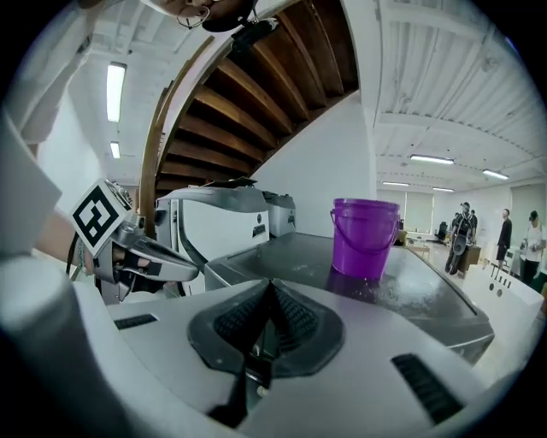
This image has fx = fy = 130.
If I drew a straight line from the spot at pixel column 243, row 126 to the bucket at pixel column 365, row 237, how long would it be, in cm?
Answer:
It's about 141 centimetres.
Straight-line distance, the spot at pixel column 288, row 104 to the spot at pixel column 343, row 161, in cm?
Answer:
About 88 centimetres, straight-line.
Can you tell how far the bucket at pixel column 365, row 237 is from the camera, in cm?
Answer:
I'd estimate 23 centimetres.
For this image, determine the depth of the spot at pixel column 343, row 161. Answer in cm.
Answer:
Close to 134 centimetres.
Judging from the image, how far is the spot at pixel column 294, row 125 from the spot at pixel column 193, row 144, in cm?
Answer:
About 125 centimetres apart.
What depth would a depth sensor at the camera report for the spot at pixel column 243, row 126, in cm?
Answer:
Roughly 113 centimetres.
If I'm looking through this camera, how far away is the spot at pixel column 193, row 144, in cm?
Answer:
Somewhere near 111 centimetres.
